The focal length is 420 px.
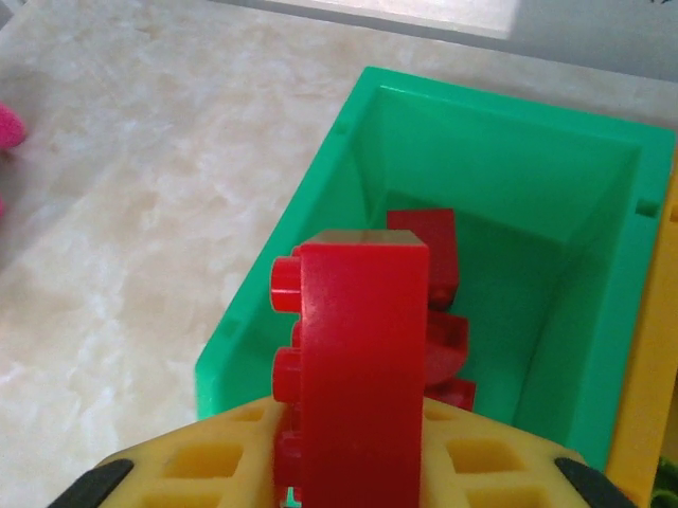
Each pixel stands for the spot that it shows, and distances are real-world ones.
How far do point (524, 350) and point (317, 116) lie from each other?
188mm

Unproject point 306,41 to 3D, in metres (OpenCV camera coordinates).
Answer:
(-0.024, -0.160, 0.305)

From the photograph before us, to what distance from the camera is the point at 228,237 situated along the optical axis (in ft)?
0.812

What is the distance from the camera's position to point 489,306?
0.206 meters

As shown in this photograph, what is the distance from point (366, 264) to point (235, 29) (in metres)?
0.329

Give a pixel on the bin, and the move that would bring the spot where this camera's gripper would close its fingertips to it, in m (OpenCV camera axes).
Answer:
[509, 275], offset (0.085, -0.027, 0.117)

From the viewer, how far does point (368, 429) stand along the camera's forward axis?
62mm

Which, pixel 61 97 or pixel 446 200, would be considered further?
pixel 61 97

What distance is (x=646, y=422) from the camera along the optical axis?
110 mm

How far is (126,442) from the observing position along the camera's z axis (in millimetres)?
208

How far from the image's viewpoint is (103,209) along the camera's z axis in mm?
270

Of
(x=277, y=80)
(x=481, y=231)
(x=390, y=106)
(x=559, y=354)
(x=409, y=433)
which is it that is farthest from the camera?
(x=277, y=80)

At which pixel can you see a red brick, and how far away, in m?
(360,349), 0.062 m

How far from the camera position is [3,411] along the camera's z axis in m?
0.225

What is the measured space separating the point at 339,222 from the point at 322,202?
0.076 ft

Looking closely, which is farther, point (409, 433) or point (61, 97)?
point (61, 97)

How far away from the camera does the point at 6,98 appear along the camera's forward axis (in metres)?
0.330

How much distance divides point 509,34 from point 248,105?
7.14 inches

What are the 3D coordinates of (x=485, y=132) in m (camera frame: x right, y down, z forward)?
(0.060, -0.052, 0.170)
